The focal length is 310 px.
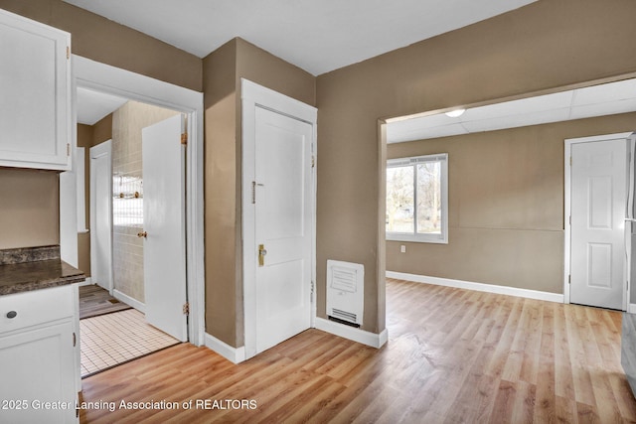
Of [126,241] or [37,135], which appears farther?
[126,241]

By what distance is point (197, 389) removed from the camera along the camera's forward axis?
2.08 m

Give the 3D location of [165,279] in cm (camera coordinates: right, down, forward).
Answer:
(-142, 63, 291)

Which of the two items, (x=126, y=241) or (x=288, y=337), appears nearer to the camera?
(x=288, y=337)

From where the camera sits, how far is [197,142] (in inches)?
105

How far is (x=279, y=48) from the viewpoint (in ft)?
8.47

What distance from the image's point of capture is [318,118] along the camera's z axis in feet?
10.3

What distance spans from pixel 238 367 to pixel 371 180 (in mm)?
1864

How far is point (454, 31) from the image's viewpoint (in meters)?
2.30

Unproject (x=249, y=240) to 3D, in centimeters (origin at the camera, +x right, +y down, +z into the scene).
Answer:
(-55, 23, 252)

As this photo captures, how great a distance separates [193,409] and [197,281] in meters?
1.05

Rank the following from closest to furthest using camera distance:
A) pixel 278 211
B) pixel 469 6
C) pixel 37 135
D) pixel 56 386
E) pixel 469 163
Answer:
pixel 56 386
pixel 37 135
pixel 469 6
pixel 278 211
pixel 469 163

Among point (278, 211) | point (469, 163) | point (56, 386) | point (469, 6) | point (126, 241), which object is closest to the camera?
point (56, 386)

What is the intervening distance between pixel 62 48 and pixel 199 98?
1011 mm

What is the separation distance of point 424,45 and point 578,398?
2.68m

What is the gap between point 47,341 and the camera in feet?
4.54

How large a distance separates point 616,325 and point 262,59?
4411 millimetres

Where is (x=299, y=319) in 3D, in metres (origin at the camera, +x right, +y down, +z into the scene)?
(-0.18, 1.04, 3.02)

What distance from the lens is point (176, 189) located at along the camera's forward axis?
108 inches

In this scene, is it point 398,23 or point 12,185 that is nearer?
point 12,185

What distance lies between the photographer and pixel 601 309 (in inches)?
148

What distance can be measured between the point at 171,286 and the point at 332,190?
1.74m

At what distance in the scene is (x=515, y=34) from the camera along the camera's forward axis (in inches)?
81.1
